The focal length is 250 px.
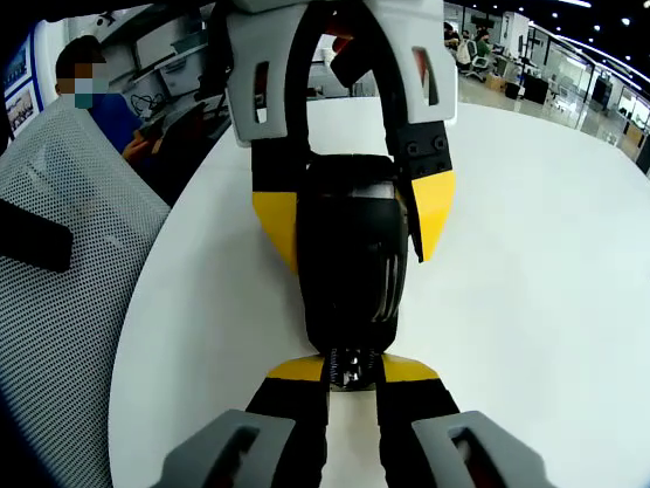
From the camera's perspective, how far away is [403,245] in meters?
0.089

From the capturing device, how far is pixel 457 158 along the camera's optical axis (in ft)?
0.806

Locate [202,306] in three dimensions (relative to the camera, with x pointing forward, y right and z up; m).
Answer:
(0.160, -0.089, -0.044)

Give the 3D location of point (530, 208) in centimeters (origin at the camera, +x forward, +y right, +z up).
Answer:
(18.6, 20.6, 3.5)

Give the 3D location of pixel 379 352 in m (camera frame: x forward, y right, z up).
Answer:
(0.108, 0.025, -0.052)

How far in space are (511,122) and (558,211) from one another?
267 mm

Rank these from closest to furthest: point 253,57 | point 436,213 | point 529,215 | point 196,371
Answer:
1. point 253,57
2. point 436,213
3. point 196,371
4. point 529,215

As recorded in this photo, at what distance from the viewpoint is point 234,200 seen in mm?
232

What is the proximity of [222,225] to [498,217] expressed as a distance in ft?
0.821

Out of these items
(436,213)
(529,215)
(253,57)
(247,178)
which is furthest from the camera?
(247,178)

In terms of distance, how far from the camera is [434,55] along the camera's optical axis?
7.1 centimetres

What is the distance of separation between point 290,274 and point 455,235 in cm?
12.9

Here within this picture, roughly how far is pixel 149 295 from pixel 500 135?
49.0 centimetres

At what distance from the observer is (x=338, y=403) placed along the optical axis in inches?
4.45

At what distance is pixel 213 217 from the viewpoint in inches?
8.67

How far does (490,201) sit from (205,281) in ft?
0.851

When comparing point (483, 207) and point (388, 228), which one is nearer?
point (388, 228)

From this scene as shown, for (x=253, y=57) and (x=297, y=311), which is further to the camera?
(x=297, y=311)

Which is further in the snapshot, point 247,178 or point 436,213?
point 247,178

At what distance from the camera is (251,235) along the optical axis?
0.198 meters

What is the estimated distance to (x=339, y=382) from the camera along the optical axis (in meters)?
0.104

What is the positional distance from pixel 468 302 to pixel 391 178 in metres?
0.104

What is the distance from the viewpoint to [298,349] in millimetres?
136
